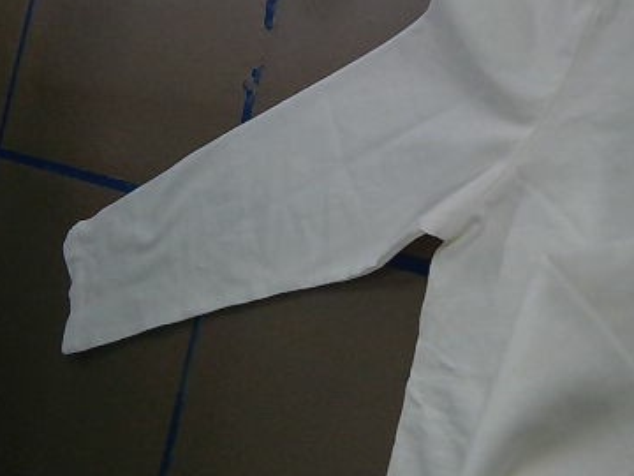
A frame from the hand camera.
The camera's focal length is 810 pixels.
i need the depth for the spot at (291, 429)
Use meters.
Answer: 0.542 m
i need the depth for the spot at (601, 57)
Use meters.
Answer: 0.420 m
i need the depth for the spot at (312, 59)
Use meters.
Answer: 0.578 m
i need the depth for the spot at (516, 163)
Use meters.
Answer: 0.447 m
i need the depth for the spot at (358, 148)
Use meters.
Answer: 0.534 m
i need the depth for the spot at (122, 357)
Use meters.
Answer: 0.690 m
